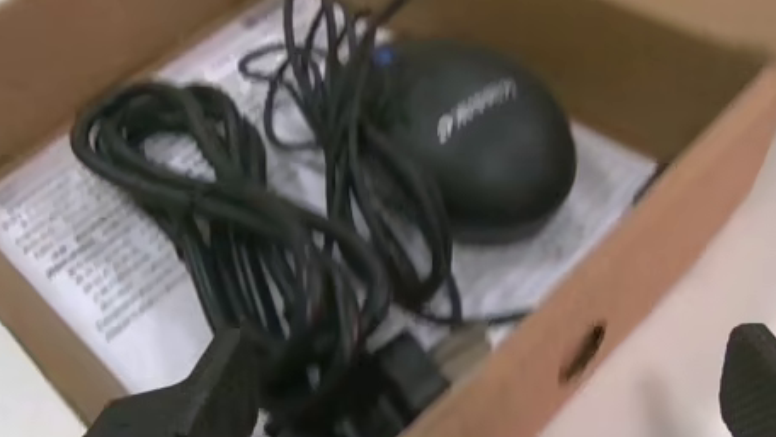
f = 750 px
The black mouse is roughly 47mm across.
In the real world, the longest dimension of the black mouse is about 72mm.
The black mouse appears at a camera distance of 220mm.
